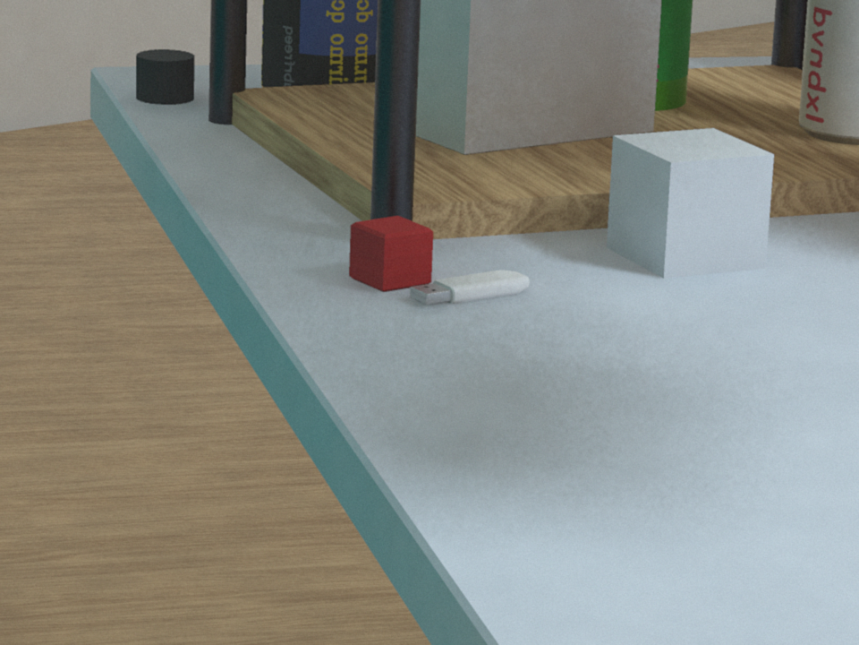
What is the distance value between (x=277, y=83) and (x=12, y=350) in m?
1.747

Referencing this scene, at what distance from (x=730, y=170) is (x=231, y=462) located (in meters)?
1.713

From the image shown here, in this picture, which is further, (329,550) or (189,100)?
(329,550)

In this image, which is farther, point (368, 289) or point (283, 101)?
point (283, 101)

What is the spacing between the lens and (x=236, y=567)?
8.765 feet

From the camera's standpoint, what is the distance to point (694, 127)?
1468mm

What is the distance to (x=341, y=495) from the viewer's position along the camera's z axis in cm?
106.8

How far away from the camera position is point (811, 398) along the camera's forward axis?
3.666 ft

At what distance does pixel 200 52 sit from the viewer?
4420mm

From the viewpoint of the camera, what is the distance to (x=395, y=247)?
1226 millimetres

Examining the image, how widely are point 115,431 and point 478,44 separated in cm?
168.3

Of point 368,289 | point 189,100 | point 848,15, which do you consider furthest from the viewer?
point 189,100

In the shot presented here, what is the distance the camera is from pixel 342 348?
1.154 metres

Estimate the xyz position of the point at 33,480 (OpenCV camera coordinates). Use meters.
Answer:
(-0.378, 0.151, 2.866)

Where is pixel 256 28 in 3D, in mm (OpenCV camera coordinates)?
(-258, -438, 4478)

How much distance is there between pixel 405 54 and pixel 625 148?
0.337 feet

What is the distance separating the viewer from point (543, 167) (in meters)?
1.377

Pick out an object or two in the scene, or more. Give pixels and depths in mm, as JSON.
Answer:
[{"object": "cap", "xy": [165, 76], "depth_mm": 1540}, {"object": "cube", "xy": [689, 202], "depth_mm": 1261}]
